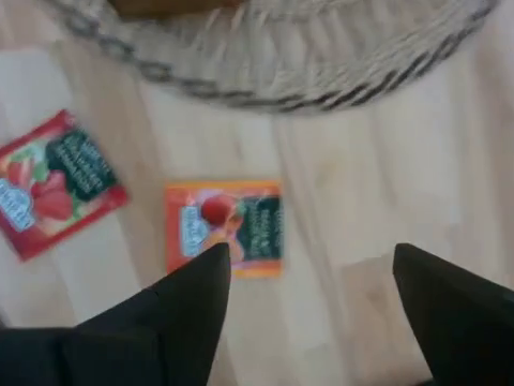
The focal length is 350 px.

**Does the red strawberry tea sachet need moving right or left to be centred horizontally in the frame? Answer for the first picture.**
right

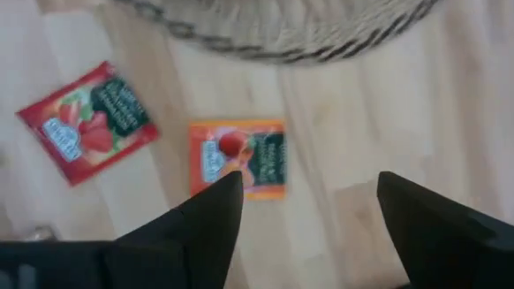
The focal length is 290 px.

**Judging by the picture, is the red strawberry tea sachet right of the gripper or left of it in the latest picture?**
left

